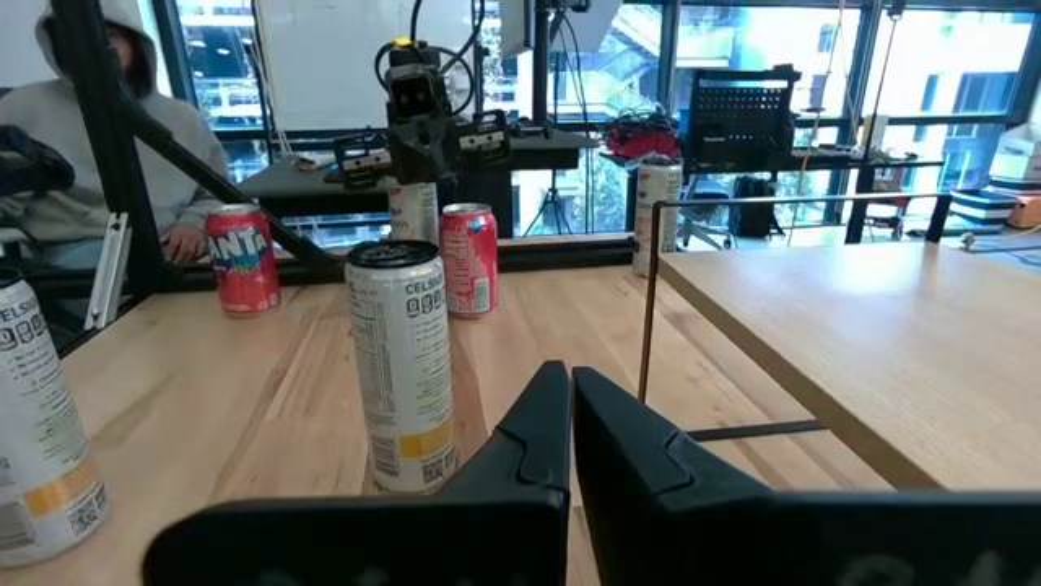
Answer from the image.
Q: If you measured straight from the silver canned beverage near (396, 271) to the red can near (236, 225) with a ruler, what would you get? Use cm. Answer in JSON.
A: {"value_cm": 39.0}
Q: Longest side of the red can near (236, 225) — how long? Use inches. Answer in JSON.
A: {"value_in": 4.9}
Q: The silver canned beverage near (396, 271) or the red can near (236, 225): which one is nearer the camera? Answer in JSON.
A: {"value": "silver canned beverage"}
